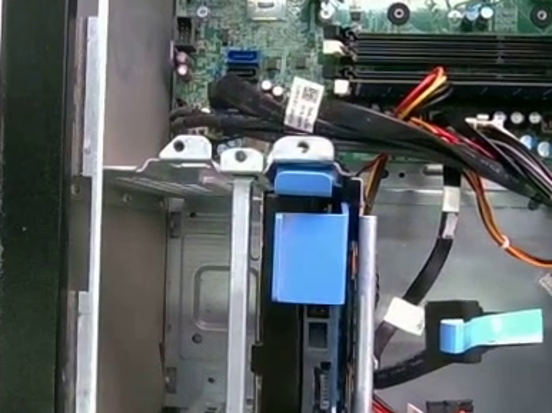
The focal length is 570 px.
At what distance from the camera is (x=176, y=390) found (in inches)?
12.44

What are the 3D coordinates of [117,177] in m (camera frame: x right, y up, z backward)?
(-0.056, 0.010, -0.202)

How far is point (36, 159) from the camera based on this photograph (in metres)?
0.153

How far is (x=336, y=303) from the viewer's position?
6.50 inches

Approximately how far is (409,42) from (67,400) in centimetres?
23.5

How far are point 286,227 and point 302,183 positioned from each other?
0.014m

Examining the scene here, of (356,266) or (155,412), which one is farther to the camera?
(155,412)

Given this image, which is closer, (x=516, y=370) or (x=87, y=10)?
(x=87, y=10)

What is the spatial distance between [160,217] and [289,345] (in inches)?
6.21

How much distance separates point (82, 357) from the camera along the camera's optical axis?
0.515ft

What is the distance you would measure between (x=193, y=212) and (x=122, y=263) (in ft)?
0.271

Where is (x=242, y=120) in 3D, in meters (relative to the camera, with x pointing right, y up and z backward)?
(-0.015, 0.037, -0.251)

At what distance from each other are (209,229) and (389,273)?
0.339ft

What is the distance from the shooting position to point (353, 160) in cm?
28.5

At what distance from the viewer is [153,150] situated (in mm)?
279

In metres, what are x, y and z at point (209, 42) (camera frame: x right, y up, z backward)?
(-0.036, 0.088, -0.310)

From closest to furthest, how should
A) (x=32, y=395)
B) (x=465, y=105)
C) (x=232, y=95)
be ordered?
(x=32, y=395)
(x=232, y=95)
(x=465, y=105)

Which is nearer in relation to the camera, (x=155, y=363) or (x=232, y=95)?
(x=232, y=95)

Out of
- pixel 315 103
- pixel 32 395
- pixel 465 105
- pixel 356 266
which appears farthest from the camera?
pixel 465 105

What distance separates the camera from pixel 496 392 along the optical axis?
30.8 cm

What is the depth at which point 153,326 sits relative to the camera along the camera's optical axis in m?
0.291

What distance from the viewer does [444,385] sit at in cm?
31.0

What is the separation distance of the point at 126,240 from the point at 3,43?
11.1cm
